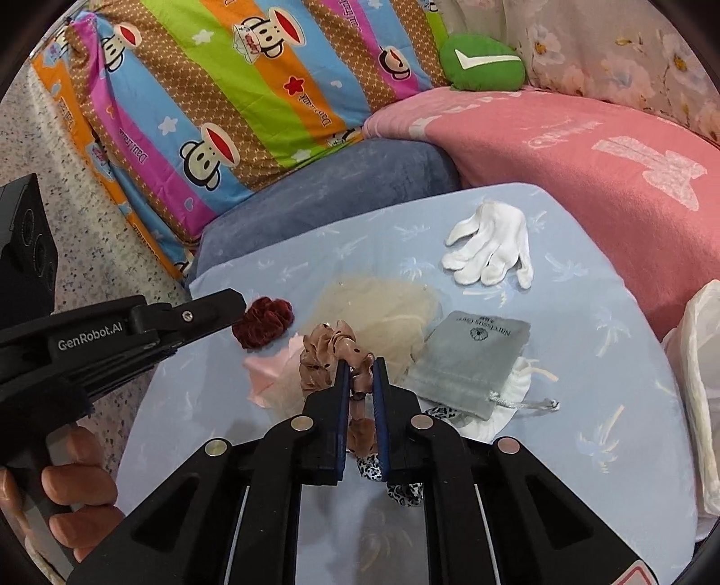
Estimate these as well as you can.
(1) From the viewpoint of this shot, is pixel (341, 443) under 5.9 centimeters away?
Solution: no
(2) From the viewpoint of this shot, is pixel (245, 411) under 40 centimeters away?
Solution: yes
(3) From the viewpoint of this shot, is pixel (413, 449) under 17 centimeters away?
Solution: yes
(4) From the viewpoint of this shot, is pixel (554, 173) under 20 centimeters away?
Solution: no
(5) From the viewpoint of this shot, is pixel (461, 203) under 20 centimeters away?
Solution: no
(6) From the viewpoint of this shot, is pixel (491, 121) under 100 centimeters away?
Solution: yes
